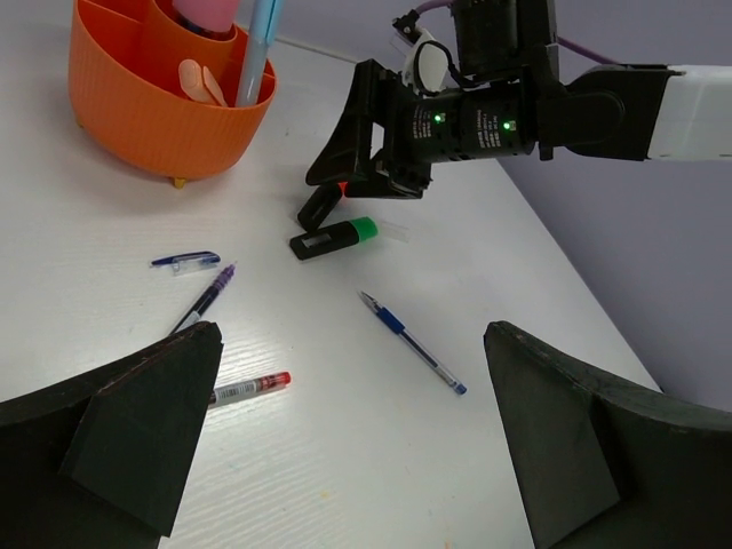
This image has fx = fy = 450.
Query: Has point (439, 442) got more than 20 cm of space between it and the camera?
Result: Yes.
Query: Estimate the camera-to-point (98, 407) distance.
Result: Approximately 8.5 cm.
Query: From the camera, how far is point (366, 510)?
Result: Approximately 31.0 cm.
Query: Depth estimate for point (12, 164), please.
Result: Approximately 31.0 cm.
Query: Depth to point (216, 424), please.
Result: Approximately 28.8 cm.
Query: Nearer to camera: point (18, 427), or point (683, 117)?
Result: Point (18, 427).
